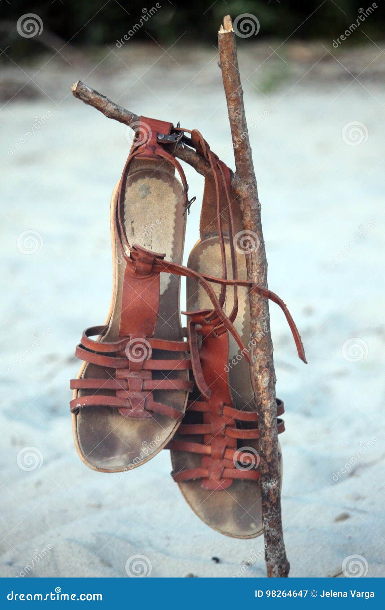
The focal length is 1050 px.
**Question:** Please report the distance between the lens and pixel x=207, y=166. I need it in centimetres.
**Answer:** 83.9 centimetres

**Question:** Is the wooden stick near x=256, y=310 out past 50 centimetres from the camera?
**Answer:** yep

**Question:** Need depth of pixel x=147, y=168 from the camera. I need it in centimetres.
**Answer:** 87.0 centimetres

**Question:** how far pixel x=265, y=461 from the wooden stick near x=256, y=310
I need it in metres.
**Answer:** 0.122 metres

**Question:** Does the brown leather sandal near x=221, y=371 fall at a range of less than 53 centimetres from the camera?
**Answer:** nope

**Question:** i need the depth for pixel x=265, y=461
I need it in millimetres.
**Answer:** 844 millimetres

